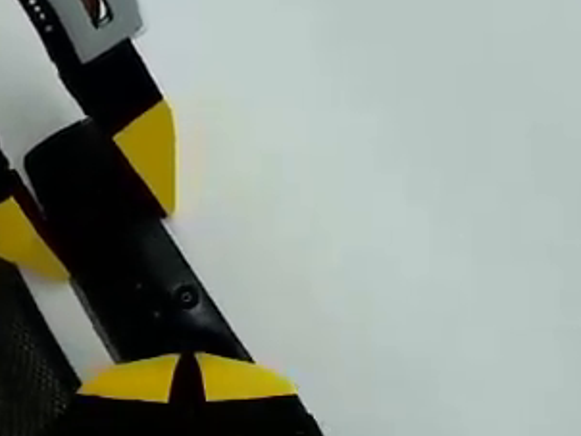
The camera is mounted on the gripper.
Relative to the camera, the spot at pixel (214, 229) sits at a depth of 6.3in.
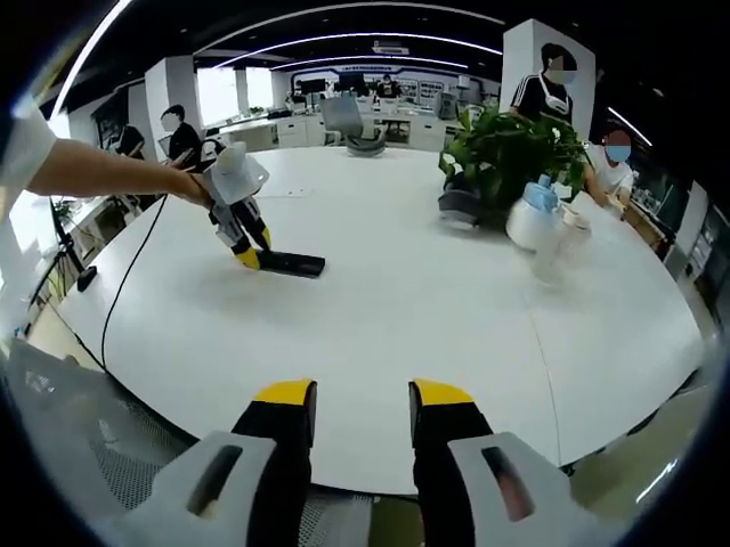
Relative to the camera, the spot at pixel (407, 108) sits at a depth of 105.7in.
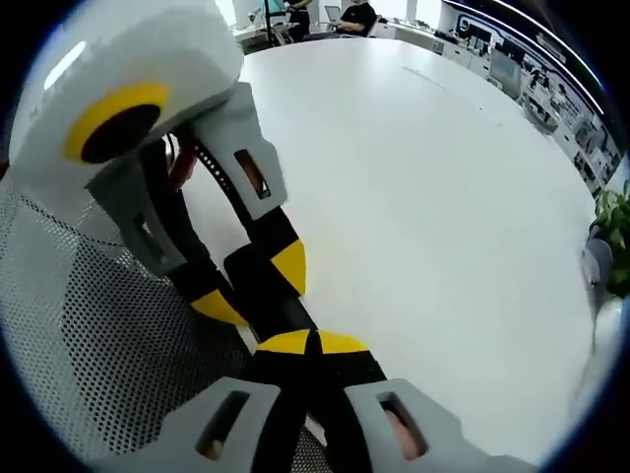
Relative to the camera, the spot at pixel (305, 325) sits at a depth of 5.2in.
